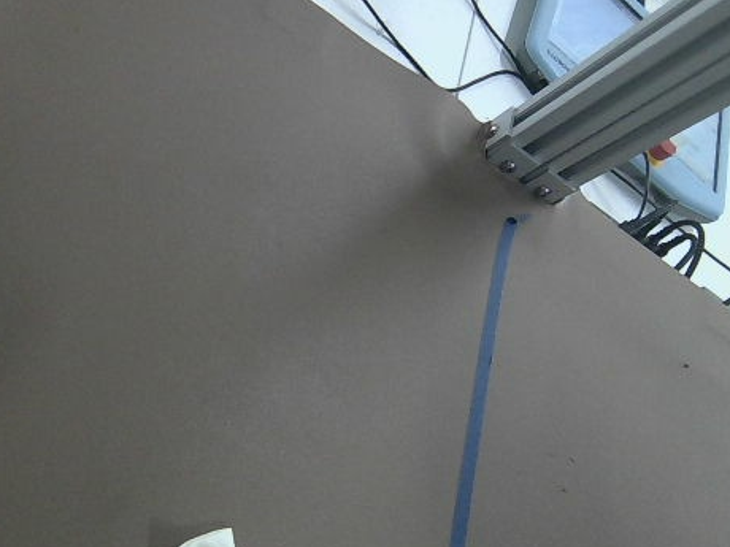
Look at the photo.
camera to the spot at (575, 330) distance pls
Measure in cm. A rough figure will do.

About 50 cm.

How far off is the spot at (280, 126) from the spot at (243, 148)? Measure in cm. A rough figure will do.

About 3 cm.

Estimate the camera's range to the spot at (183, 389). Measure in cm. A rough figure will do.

About 32 cm.

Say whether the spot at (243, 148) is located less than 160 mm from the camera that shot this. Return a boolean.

False

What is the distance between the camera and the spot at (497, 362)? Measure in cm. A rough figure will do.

About 44 cm.

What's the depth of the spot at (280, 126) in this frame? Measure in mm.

About 407 mm.

